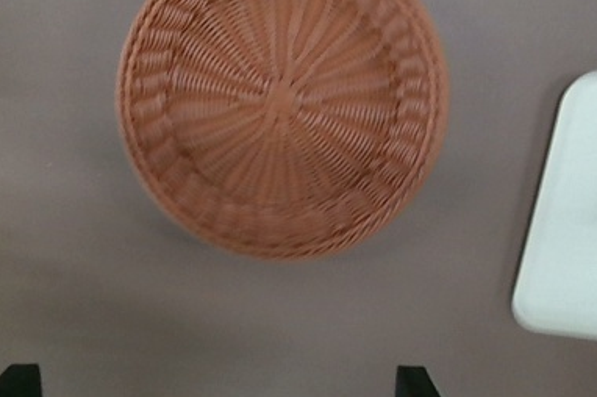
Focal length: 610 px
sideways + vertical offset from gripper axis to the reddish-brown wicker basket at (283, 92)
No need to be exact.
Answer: Move the gripper 3 cm to the right and 7 cm up.
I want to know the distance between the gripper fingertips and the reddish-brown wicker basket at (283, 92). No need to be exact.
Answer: Estimated at 44 cm.
